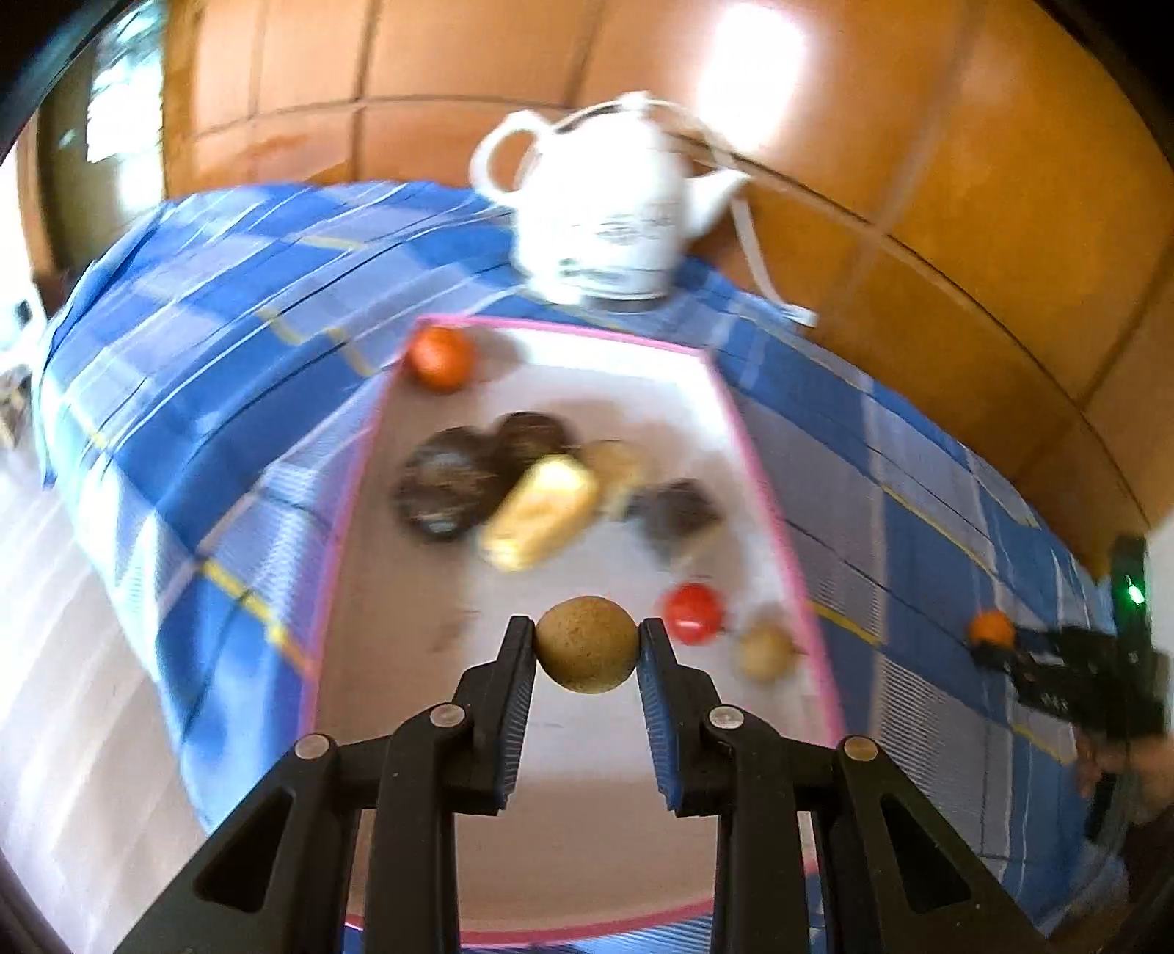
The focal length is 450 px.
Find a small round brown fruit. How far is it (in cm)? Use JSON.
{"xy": [585, 654], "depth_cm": 10.5}
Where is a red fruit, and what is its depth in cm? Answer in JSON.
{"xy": [694, 613], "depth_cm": 16.9}
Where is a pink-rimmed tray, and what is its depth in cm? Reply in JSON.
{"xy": [739, 489], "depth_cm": 23.0}
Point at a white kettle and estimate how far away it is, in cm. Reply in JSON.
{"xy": [610, 213], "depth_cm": 28.9}
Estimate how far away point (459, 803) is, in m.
0.063
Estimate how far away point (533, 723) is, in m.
0.150
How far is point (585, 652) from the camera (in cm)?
10.5
